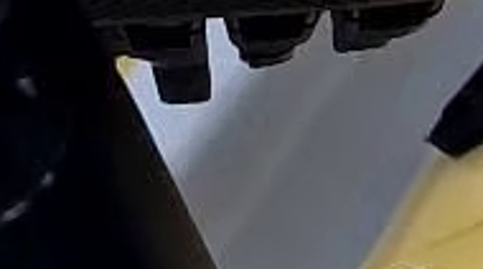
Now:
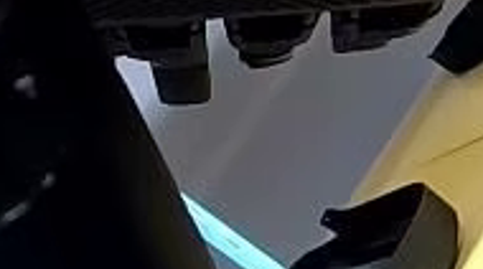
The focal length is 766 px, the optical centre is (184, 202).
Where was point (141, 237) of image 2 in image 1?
on the gripper
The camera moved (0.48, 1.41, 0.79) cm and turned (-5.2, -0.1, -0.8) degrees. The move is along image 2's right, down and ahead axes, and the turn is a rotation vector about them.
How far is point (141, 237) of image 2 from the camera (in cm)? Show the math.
Match in image 1: it moves with the camera, so can't triangulate
Estimated depth ≈ 6.5 cm
